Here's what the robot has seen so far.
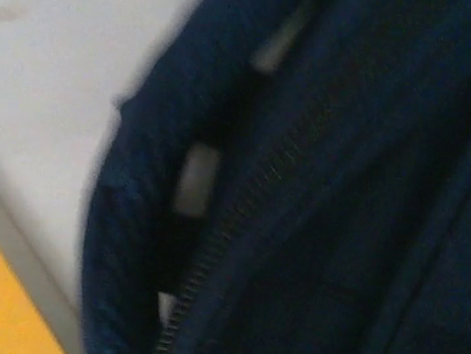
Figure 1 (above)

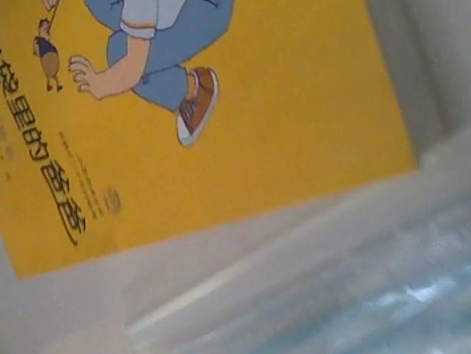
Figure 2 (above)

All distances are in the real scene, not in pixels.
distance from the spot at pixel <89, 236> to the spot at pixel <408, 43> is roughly five inches
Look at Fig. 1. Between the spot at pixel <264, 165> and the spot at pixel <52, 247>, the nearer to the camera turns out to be the spot at pixel <264, 165>.
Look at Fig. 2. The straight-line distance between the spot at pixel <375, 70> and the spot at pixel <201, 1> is two inches.
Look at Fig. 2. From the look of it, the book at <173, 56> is six inches from the camera.
